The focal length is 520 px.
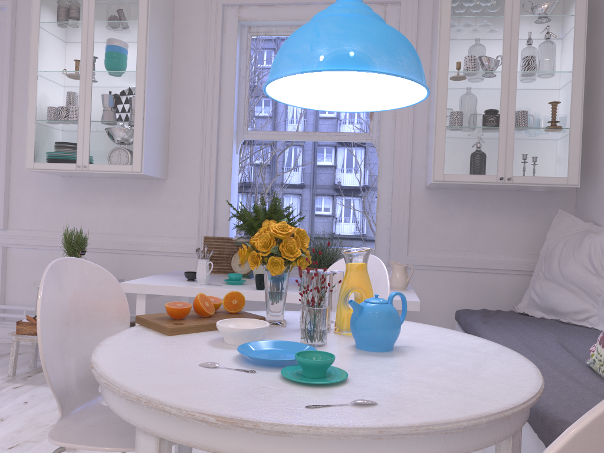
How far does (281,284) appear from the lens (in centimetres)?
166

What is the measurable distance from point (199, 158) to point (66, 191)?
1.04m

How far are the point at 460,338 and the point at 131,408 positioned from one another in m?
1.01

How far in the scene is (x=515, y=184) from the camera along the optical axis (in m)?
3.02

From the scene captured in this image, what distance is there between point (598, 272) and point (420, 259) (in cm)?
104

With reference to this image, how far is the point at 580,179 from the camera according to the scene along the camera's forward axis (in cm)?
328

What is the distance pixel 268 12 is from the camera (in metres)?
3.65

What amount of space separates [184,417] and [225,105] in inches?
120

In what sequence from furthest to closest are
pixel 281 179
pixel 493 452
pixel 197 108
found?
pixel 281 179 → pixel 197 108 → pixel 493 452

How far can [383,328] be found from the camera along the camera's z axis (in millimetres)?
1372

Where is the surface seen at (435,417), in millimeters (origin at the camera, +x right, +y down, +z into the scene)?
(237, 338, 927)

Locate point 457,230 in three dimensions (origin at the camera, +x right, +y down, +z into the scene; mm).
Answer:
(1022, 25, 3439)

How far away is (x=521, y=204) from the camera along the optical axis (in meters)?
3.38

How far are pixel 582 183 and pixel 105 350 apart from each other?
302cm

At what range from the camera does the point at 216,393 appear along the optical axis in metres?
1.00

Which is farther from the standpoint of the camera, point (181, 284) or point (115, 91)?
point (115, 91)

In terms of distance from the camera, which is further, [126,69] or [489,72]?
[126,69]

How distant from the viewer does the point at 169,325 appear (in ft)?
4.92

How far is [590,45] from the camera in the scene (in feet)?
10.5

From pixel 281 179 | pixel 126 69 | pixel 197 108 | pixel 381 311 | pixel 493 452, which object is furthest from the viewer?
pixel 281 179

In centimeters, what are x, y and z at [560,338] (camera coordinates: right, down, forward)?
(119, 52, 242)

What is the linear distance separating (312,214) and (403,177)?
351 centimetres

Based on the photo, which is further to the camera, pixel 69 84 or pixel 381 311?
pixel 69 84
